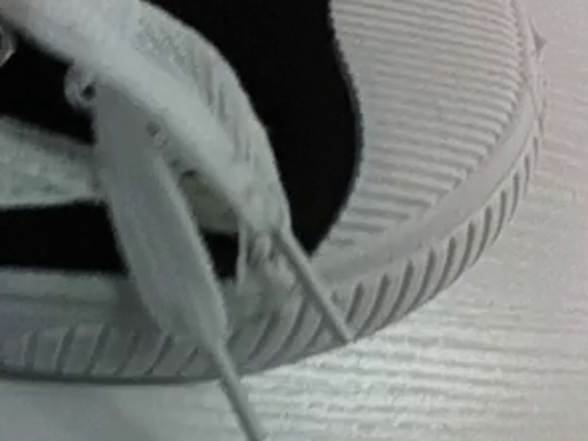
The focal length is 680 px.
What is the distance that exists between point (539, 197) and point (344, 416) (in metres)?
0.07

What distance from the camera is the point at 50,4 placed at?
6.7 centimetres

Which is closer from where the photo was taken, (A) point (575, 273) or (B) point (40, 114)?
(B) point (40, 114)

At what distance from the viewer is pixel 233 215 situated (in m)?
0.08

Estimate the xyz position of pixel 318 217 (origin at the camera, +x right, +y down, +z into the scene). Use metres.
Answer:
(0.003, 0.000, 0.091)

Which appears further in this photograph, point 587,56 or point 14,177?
point 587,56

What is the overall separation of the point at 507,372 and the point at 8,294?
10.4cm

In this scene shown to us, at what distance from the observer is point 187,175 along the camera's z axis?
0.263 ft

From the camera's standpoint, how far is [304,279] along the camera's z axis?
89 millimetres

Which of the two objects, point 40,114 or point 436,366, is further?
point 436,366

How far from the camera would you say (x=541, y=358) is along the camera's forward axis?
0.469 ft

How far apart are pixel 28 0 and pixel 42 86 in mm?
13

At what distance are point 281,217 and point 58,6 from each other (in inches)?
1.47

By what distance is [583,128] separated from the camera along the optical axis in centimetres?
17.1

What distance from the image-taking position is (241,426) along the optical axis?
0.380 feet

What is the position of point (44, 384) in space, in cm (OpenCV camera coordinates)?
(-4.2, 2.8, 10.7)

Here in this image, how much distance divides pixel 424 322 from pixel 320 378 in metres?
0.03

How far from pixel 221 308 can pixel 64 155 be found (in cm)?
2.7

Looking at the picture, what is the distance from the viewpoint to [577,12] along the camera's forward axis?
187 mm

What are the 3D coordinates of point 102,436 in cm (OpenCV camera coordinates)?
(-3.2, 3.7, 10.7)

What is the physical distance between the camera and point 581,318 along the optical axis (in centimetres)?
15.1

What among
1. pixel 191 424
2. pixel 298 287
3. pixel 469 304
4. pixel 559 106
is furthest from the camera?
pixel 559 106

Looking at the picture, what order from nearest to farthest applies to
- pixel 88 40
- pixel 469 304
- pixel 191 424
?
1. pixel 88 40
2. pixel 191 424
3. pixel 469 304
